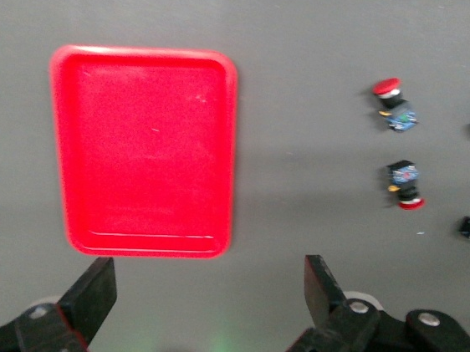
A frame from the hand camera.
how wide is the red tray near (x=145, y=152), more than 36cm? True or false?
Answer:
False.
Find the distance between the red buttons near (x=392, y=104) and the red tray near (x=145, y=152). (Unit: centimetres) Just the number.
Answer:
38.7
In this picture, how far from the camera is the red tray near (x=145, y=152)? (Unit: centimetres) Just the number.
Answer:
51.7
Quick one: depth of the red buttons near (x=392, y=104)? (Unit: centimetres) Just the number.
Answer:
48.5
